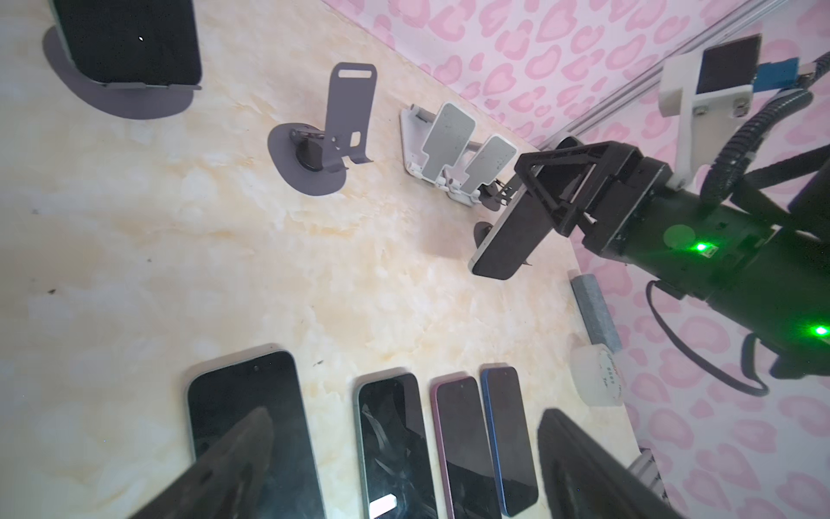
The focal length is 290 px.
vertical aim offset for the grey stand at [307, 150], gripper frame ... up: 0.044 m
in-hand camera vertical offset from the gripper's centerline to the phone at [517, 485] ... down: 0.285 m
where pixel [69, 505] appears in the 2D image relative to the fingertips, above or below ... below
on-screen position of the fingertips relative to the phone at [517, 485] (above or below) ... above
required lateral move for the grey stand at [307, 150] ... left
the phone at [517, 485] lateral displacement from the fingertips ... right: 0.131 m
